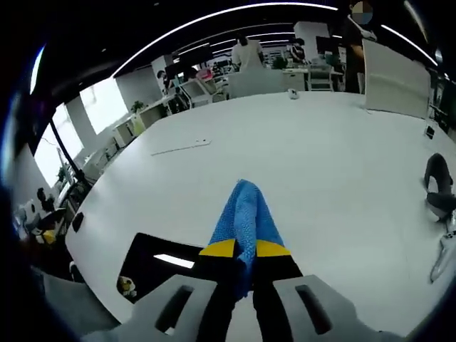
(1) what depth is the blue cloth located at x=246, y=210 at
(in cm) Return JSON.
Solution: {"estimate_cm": 10.5}
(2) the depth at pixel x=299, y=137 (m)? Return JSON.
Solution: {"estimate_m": 0.403}
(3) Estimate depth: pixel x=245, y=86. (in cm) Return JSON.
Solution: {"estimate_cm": 108.8}
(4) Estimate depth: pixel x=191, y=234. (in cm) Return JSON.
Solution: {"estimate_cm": 25.3}
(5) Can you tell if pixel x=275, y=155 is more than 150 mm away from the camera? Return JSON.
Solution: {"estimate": true}
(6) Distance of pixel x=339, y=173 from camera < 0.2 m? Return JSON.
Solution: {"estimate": false}
